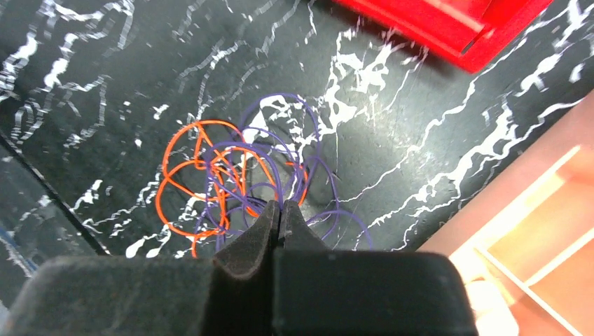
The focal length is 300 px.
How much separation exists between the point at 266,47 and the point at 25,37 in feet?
0.718

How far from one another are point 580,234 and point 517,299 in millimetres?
63

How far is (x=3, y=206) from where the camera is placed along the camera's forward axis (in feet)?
0.958

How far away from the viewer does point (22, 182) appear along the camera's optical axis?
287 millimetres

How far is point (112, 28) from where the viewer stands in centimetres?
25.3

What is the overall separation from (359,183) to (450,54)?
108mm

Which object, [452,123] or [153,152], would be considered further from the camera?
[153,152]

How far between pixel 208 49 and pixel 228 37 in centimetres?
1.9

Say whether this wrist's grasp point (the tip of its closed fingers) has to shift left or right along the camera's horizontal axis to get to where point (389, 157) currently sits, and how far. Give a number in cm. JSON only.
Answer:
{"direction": "right", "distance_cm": 7.8}

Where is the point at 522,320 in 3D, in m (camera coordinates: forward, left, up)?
(0.189, -0.142, -0.094)

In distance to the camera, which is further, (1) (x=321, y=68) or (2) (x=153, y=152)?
(2) (x=153, y=152)

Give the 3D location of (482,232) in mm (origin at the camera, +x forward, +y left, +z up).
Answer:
(190, -117, -38)

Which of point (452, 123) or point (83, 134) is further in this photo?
point (83, 134)

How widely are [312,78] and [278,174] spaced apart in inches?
3.15

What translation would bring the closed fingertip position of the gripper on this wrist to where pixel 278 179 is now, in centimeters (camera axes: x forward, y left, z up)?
(9.8, 0.8, 1.1)

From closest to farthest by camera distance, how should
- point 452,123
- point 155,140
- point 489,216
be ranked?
point 489,216
point 452,123
point 155,140

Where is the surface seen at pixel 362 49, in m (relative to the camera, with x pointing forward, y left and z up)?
(0.227, -0.049, 0.091)

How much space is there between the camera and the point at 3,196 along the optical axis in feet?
0.955

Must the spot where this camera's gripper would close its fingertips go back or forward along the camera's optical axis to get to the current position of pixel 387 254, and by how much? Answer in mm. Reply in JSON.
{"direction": "back", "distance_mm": 115}

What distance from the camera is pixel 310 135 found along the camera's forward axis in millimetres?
240

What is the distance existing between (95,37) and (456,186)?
0.320 meters

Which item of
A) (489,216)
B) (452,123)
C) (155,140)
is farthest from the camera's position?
(155,140)

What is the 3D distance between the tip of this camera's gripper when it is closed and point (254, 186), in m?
0.106

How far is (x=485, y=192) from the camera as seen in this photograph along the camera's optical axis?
221 millimetres

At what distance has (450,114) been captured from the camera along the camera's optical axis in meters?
0.223

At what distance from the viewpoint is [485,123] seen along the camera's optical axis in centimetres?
22.1

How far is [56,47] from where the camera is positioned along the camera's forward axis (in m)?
0.262
